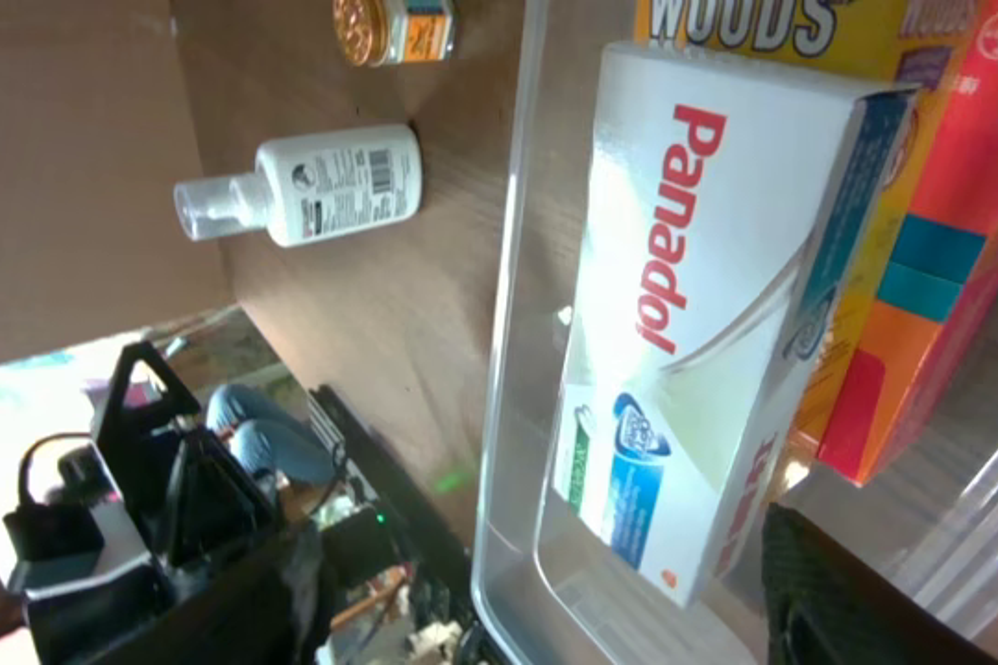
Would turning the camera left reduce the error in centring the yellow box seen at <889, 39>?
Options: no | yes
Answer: no
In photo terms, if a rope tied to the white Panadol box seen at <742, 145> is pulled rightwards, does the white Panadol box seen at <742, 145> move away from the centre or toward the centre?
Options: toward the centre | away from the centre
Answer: away from the centre
